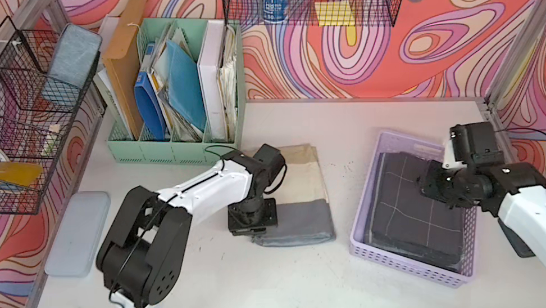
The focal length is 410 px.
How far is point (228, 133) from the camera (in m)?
1.088
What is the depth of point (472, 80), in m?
1.225
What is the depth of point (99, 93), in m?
0.983
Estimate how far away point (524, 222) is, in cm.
53.4
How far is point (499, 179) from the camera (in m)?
0.571
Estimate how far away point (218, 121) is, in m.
1.045
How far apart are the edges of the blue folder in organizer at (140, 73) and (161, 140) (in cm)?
19.5
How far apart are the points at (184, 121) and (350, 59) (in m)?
0.495
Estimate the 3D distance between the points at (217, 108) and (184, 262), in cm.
51.1
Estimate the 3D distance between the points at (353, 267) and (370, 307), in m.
0.089
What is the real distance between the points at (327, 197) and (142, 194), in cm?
55.7
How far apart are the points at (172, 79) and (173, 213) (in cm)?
48.1
